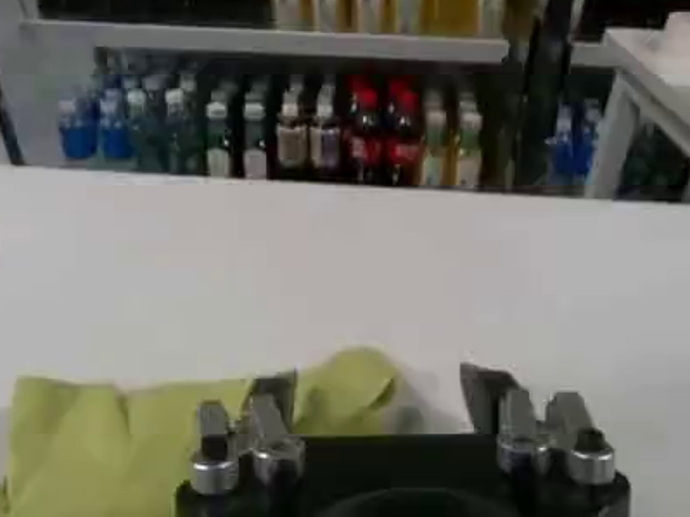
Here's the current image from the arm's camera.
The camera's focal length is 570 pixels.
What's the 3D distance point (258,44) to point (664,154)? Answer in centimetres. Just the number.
79.5
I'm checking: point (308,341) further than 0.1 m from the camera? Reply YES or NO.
YES
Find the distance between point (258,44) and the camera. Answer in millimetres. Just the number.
1032
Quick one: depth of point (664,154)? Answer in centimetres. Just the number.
107.7
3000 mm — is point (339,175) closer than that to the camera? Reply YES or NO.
YES
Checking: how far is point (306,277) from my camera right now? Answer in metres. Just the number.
0.313
